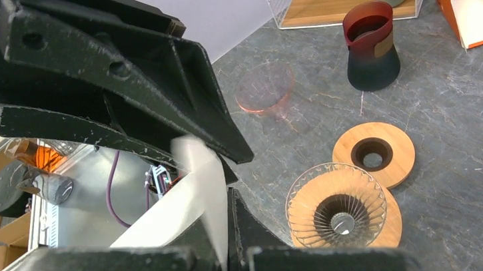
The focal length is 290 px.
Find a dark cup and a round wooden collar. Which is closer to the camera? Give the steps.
Dark cup: pixel (370, 46), depth ≈ 44.8 cm
Round wooden collar: pixel (392, 222), depth ≈ 29.5 cm
Comparison: 29.5 < 44.8
Closer: round wooden collar
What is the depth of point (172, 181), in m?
0.668
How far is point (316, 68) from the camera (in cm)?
61.5
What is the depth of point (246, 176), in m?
0.582
